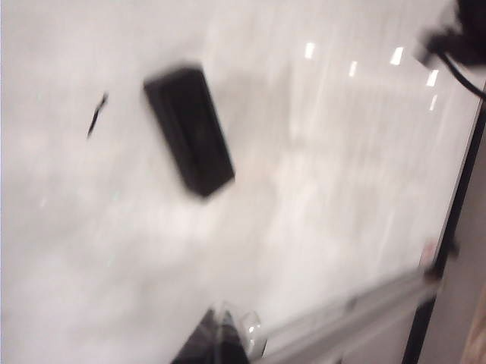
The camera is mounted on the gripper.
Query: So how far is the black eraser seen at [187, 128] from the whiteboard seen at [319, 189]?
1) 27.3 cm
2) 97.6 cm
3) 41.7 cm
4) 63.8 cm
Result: 1) 27.3 cm
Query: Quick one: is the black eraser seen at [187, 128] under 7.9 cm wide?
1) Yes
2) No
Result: 1) Yes
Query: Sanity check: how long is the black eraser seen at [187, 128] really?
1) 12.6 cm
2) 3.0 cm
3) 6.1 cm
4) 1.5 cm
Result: 1) 12.6 cm
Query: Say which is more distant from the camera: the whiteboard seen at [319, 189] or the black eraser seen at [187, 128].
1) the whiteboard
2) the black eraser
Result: 1) the whiteboard
